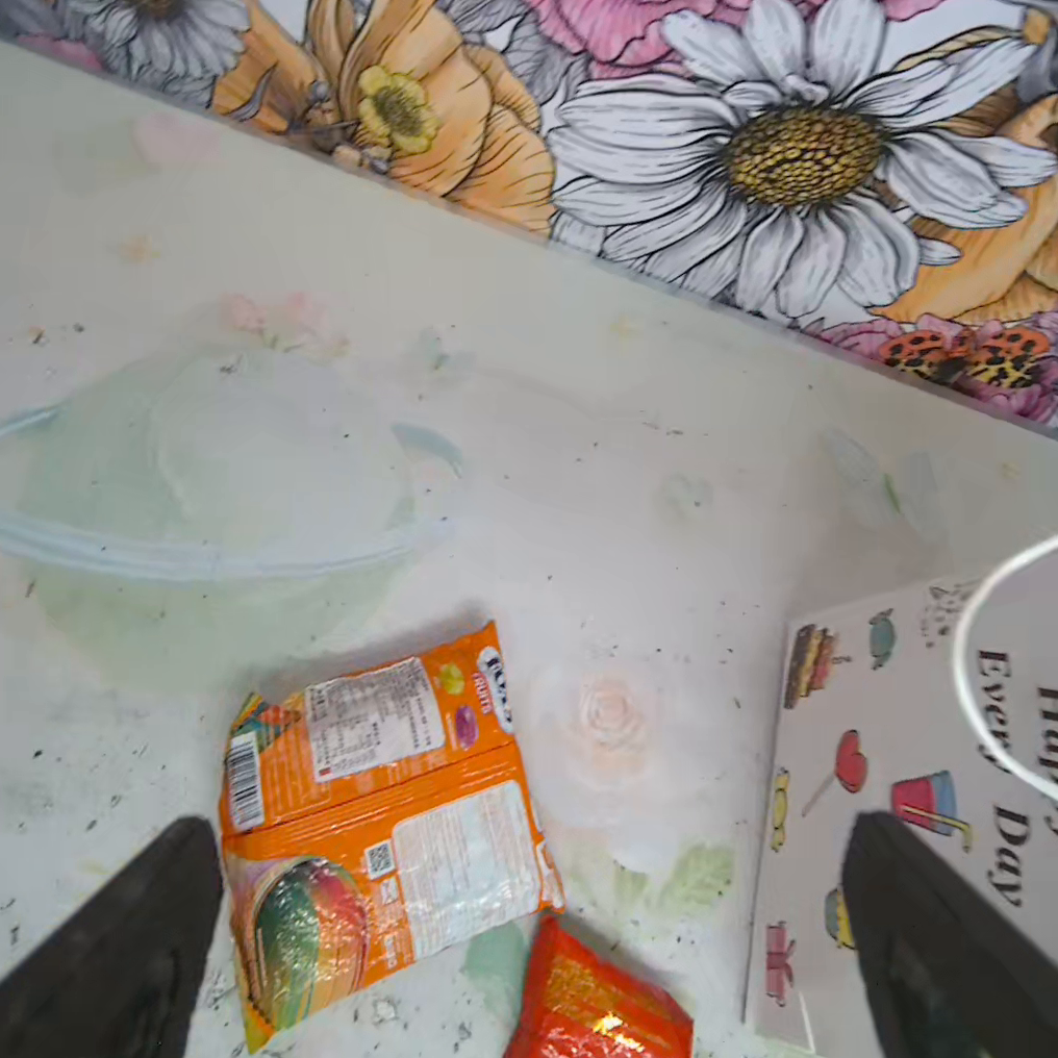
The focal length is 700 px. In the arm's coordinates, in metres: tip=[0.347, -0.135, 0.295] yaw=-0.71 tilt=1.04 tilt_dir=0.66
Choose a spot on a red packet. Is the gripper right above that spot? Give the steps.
Red packet: pixel (600, 1049)
Where the gripper would land: (335, 895)
Offset right in the image ~ 0.123 m
Offset up in the image ~ -0.056 m
Image right, in the arm's axes = (cos(yaw), sin(yaw)) = (cos(-0.71), sin(-0.71)) = (0.758, -0.652)
Image up, in the arm's axes = (-sin(yaw), cos(yaw)) = (0.652, 0.758)
Move = offset right * image right + offset up * image up = 0.123 * (0.758, -0.652) + (-0.056) * (0.652, 0.758) = (0.057, -0.123) m
Target = tip + move = (0.347, -0.135) + (0.057, -0.123) = (0.404, -0.258) m
Distance to move = sqrt(0.057**2 + (-0.123)**2) = 0.136 m
Lined up (within 0.02 m)? 0.136 >= 0.02, so no
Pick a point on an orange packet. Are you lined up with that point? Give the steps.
Orange packet: pixel (385, 854)
Where the gripper would land: (335, 895)
Offset right in the image ~ 0.020 m
Offset up in the image ~ 0.014 m
Image right, in the arm's axes = (cos(yaw), sin(yaw)) = (cos(-0.71), sin(-0.71)) = (0.758, -0.652)
Image up, in the arm's axes = (-sin(yaw), cos(yaw)) = (0.652, 0.758)
Move = offset right * image right + offset up * image up = 0.020 * (0.758, -0.652) + 0.014 * (0.652, 0.758) = (0.024, -0.002) m
Target = tip + move = (0.347, -0.135) + (0.024, -0.002) = (0.371, -0.137) m
Distance to move = sqrt(0.024**2 + (-0.002)**2) = 0.024 m
Lined up (within 0.02 m)? 0.024 >= 0.02, so no
